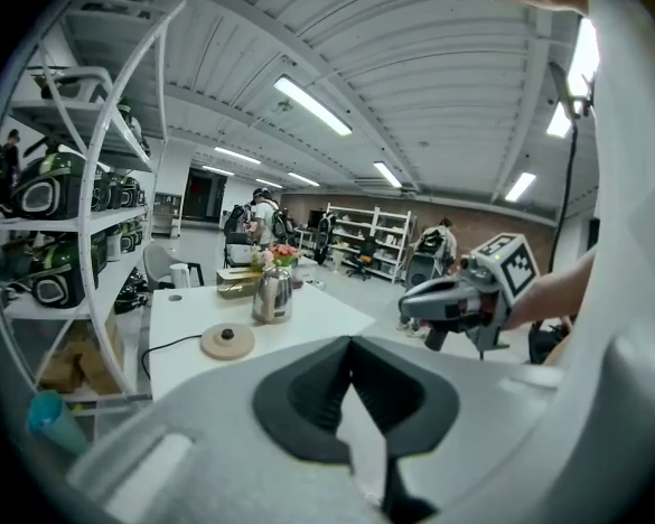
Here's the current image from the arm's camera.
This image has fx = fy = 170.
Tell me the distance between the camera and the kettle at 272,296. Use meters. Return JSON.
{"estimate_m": 0.55}
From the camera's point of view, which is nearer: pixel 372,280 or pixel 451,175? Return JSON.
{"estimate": "pixel 451,175"}
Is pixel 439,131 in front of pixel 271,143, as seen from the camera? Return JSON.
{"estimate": true}
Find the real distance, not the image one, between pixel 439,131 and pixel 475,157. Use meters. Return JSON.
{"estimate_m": 0.90}
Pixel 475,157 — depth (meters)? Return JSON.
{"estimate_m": 1.95}
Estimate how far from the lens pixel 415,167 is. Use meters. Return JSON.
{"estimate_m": 3.13}
